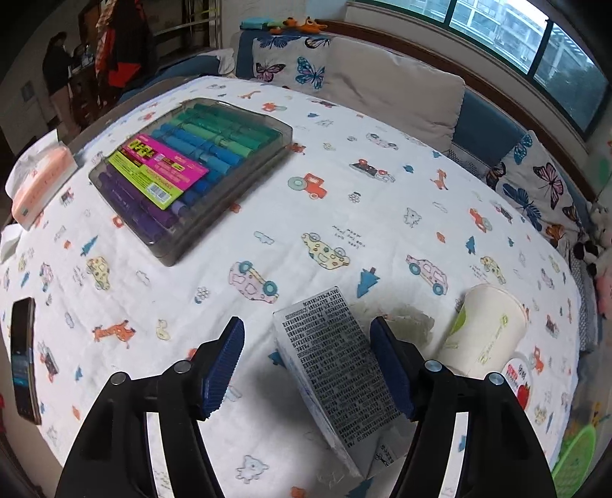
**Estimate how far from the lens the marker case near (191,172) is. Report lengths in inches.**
7.5 in

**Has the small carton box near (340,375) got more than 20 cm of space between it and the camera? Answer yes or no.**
No

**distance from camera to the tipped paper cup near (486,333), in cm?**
13.2 cm

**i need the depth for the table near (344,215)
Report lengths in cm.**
23.7 cm

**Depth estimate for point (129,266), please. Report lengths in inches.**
7.4 in

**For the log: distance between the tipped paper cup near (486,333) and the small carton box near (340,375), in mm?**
120 mm

